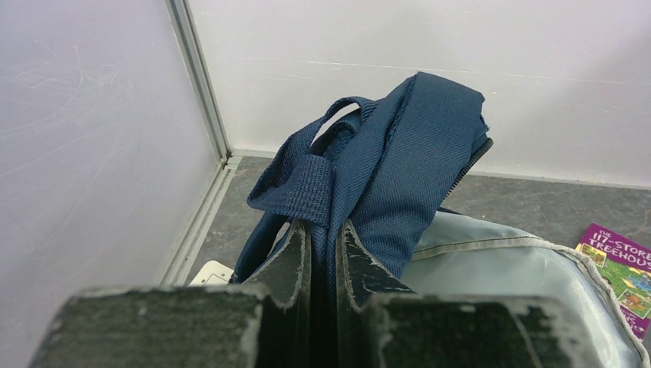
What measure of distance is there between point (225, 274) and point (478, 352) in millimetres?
623

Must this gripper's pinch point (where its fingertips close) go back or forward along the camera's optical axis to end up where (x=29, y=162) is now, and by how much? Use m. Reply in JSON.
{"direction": "forward", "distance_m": 0.232}

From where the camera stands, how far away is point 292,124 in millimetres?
784

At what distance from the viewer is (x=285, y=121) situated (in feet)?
2.559

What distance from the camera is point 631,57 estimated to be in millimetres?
579

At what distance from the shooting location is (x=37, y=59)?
378mm

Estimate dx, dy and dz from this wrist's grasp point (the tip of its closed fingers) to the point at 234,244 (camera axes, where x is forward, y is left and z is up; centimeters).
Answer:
(49.9, 18.6, -9.7)

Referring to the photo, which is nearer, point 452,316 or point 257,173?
point 452,316

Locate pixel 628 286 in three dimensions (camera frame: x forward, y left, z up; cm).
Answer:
(55.1, -50.0, -17.0)

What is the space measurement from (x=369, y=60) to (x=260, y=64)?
0.225 meters

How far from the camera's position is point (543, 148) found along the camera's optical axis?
72.9 centimetres

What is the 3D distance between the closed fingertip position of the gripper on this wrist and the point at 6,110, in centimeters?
41.3

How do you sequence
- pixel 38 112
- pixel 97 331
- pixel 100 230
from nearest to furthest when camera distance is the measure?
pixel 97 331
pixel 38 112
pixel 100 230

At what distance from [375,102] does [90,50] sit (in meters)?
0.470

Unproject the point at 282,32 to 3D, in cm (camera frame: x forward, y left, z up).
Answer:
(63.2, 9.3, 29.2)

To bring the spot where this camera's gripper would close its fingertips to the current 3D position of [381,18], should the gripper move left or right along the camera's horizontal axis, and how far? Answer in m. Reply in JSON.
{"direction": "right", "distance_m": 0.092}

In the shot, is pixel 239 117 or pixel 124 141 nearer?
pixel 124 141

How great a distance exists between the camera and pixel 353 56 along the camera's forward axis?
64.6 centimetres

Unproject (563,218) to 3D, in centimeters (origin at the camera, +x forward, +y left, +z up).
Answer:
(68.4, -48.5, -7.0)

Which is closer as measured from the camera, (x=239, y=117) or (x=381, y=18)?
(x=381, y=18)

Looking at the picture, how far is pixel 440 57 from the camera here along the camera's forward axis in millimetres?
625

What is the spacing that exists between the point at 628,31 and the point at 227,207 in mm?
800

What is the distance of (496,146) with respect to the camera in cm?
74.5

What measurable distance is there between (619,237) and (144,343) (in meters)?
0.818

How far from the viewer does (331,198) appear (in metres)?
0.130

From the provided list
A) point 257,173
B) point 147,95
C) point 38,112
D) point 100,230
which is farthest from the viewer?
point 257,173

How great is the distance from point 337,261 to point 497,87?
677mm
